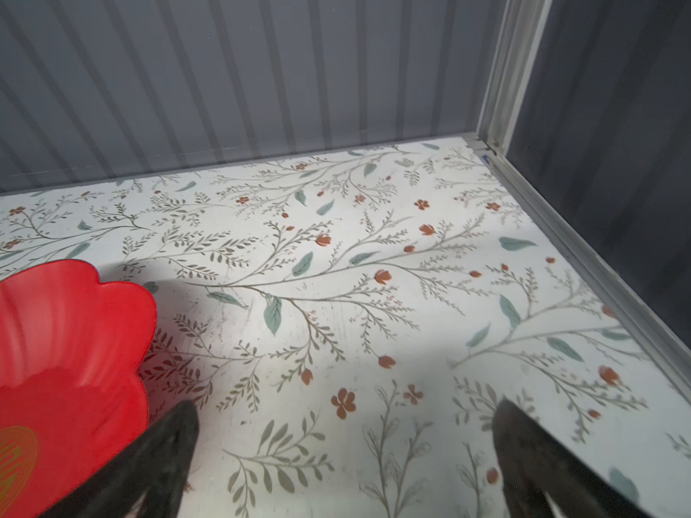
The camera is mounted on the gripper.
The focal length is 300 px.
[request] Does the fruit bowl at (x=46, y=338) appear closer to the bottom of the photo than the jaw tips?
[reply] no
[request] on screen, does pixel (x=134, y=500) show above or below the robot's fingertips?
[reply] below
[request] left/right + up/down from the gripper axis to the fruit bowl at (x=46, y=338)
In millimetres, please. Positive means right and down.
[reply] -228, 72
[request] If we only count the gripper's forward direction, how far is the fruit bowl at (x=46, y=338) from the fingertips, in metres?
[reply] 0.114
